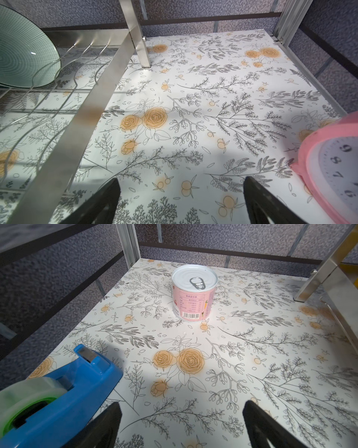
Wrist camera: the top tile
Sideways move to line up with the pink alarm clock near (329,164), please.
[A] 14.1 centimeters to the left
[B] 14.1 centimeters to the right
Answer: [B]
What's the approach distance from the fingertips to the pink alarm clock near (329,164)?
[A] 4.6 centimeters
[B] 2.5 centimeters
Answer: [B]
